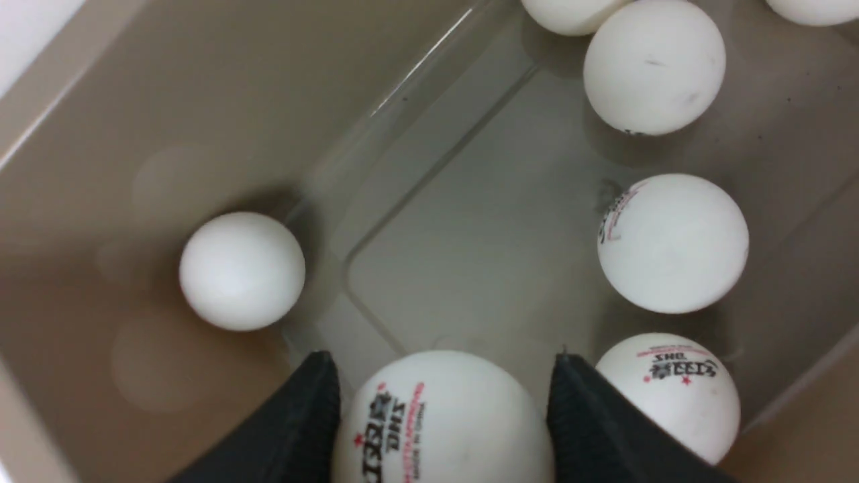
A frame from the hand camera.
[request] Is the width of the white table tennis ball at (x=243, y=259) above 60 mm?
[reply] No.
